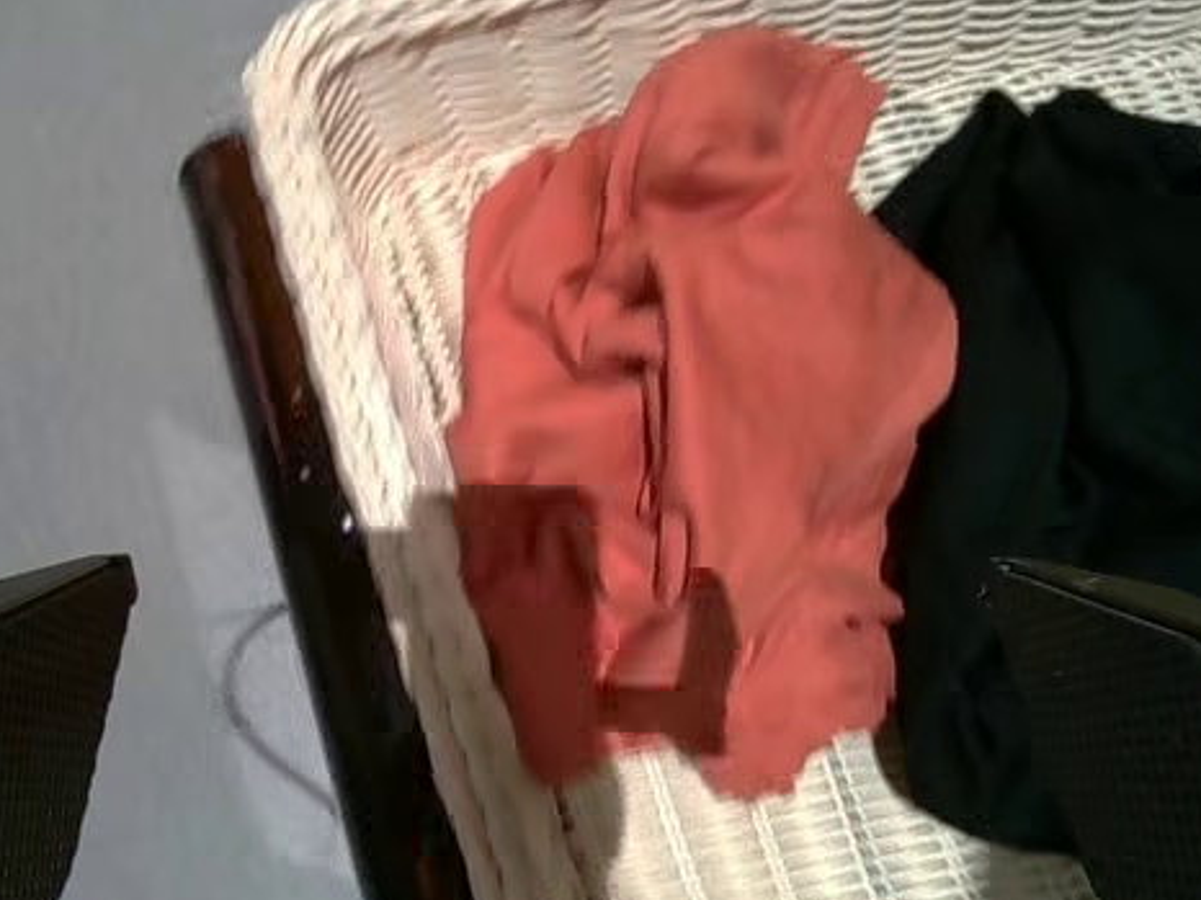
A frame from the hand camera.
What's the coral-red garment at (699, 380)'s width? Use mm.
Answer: About 123 mm across.
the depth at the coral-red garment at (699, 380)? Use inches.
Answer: The camera is 9.2 in from the coral-red garment at (699, 380).
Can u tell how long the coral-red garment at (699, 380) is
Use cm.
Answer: It's 20.6 cm long.
